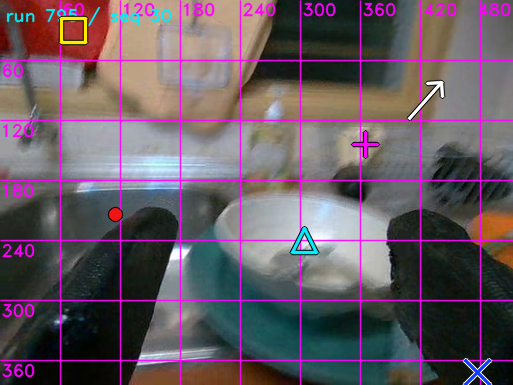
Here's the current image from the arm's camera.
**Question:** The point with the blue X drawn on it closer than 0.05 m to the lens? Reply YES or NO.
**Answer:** NO

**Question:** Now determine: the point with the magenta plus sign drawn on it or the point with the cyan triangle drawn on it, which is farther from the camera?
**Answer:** the point with the magenta plus sign drawn on it

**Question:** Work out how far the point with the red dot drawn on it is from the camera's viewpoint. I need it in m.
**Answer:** 0.581 m

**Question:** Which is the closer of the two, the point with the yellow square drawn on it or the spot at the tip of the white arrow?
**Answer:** the point with the yellow square drawn on it

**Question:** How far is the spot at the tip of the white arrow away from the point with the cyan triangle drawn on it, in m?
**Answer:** 0.586 m

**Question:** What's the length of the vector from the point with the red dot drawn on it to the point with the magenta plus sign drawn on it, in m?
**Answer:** 0.464 m

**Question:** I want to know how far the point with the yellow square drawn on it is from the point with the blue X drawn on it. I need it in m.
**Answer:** 0.728 m

